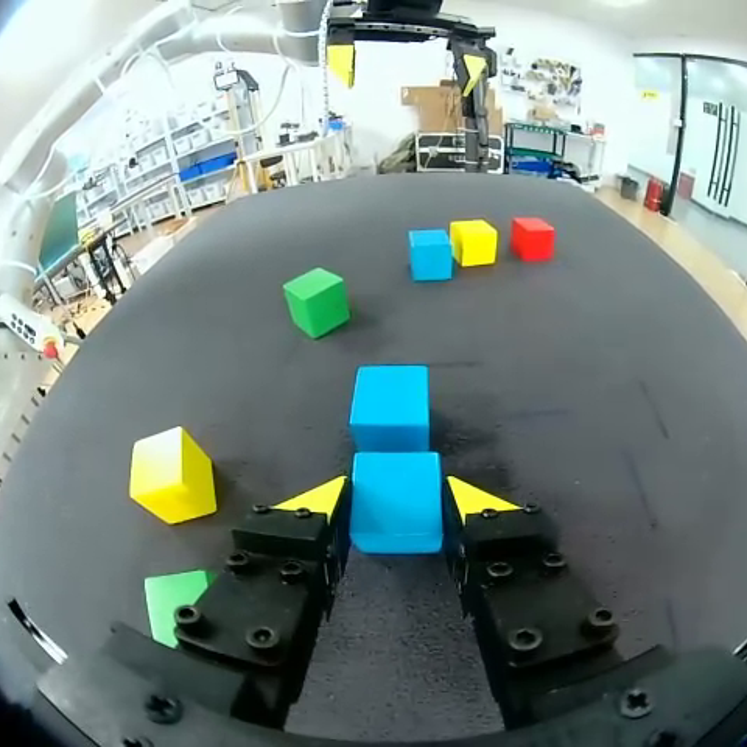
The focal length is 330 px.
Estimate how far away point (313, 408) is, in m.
0.16
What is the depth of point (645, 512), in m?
0.11
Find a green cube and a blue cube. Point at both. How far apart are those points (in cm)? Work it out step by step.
Green cube: at (316, 294), depth ≈ 18.7 cm
Blue cube: at (396, 512), depth ≈ 9.3 cm
Offset in the image plane ≈ 9.9 cm
Depth offset = 18.7 − 9.3 = 9.4 cm
Straight-line distance = √(offset in the image plane² + depth offset²) = √(9.9² + 9.4²) = 13.7 cm
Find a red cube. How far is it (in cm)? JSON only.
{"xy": [534, 234], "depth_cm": 25.2}
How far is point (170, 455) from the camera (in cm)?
10.6
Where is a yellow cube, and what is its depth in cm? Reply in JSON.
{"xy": [171, 483], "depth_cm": 9.8}
